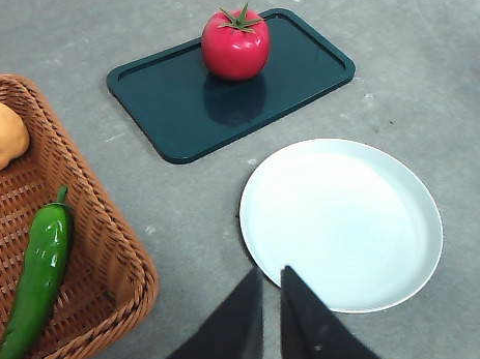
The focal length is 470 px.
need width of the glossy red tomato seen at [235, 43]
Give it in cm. 7.7 cm.
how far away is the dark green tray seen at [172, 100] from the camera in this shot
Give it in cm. 53.2 cm.
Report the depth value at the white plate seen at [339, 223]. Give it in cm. 44.7 cm.
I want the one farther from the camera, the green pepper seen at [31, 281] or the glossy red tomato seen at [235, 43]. The glossy red tomato.
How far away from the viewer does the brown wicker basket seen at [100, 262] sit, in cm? 37.9 cm.
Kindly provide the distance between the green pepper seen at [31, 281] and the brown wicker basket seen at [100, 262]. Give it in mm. 50 mm.
